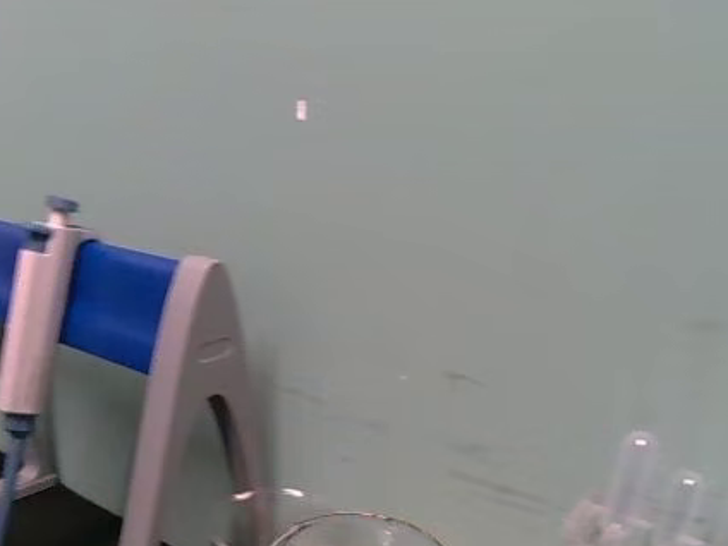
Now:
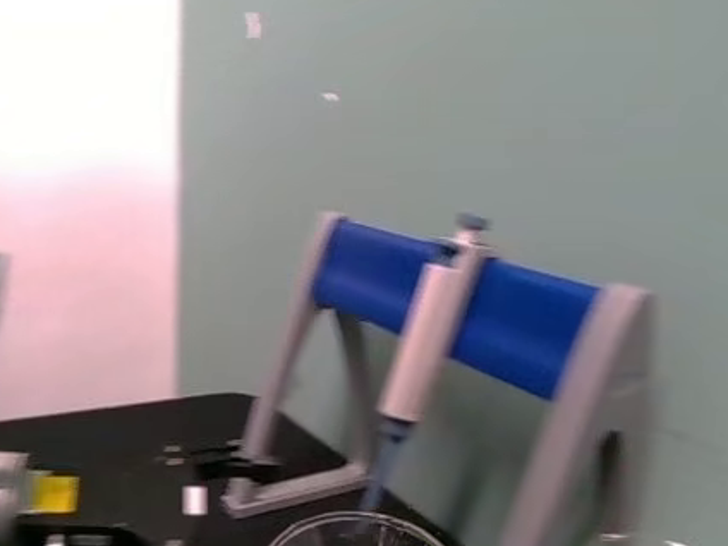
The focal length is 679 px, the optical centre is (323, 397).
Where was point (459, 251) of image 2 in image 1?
[50, 235]
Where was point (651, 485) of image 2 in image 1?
[280, 442]
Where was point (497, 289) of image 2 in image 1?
[94, 270]
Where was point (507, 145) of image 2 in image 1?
[115, 127]
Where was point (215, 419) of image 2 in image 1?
out of view
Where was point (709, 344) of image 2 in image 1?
[302, 306]
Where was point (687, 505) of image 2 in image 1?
[309, 455]
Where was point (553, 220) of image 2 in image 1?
[165, 200]
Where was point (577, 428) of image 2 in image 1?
[171, 397]
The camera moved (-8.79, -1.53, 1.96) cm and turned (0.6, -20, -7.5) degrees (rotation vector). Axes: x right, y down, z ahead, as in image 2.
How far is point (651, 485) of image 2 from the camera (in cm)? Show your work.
Match in image 1: (280, 442)
Lens distortion: small
With the camera's turn undone = (280, 442) rotated by (-0.6, 20, 7.5) degrees = (515, 461)
Shift in x = 515 - 651 = -136 px
Pixels from centre = 515 - 323 = 192 px
Depth = (focal length · move right - pixels from centre · move ahead) / shift = (679 · (-8.79) - 192 · 1.96) / (-136) = (-5968.41 - 376.32) / (-136) = -6344.73 / (-136) = 46.7 cm
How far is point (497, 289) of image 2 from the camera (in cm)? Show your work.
Match in image 1: (94, 270)
Lens distortion: small
With the camera's turn undone = (94, 270) rotated by (-0.6, 20, 7.5) degrees = (356, 271)
Shift in x = 356 - 497 = -141 px
Pixels from centre = 356 - 323 = 33 px
Depth = (focal length · move right - pixels from centre · move ahead) / shift = (679 · (-8.79) - 33 · 1.96) / (-141) = (-5968.41 - 64.68) / (-141) = -6033.09 / (-141) = 42.8 cm
